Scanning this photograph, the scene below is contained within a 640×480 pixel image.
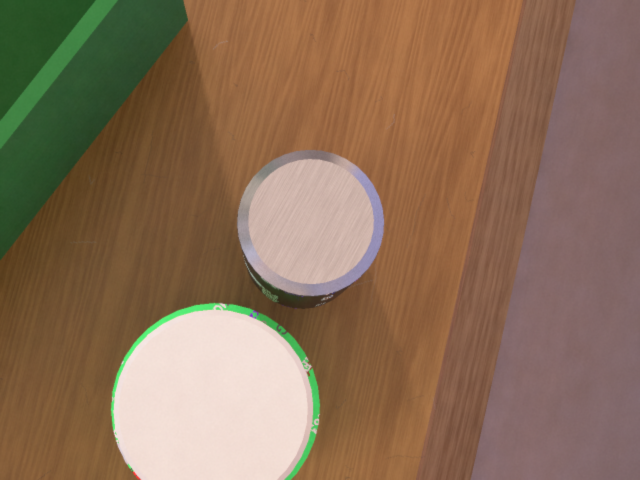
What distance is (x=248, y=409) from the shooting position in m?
0.451

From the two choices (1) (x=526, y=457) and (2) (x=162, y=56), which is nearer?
(2) (x=162, y=56)

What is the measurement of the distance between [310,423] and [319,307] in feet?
0.465

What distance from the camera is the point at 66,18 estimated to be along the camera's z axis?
595 mm

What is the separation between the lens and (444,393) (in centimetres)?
152.0

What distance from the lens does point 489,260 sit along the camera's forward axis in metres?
1.536

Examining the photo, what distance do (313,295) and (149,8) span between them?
14.8 centimetres

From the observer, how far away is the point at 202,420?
1.476 feet

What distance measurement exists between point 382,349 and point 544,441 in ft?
2.072

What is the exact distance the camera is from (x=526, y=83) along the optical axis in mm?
1557

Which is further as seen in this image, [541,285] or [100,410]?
[541,285]

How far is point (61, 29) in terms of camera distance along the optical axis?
594 mm

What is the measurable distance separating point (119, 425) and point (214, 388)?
0.116ft

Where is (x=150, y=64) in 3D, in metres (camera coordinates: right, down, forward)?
(-0.078, -0.081, 0.592)

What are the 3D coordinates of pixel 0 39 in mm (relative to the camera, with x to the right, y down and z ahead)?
(-148, -93, 593)

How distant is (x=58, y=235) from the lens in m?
0.589

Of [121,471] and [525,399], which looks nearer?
[121,471]

